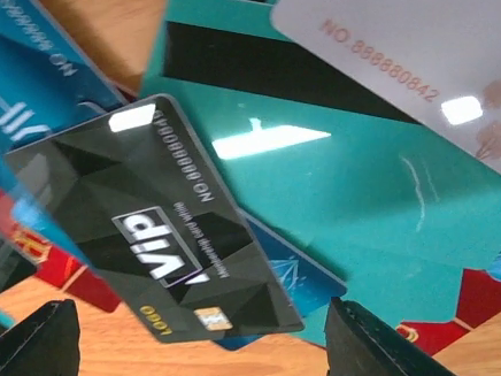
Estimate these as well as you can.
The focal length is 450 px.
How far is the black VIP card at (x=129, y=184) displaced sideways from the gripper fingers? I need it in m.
0.019 m to the left

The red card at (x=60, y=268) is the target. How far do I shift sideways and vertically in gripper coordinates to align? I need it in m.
0.047 m to the left / 0.024 m down

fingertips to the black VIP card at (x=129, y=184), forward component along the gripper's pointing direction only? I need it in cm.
3.0 cm

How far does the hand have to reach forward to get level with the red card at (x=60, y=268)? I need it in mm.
48 mm

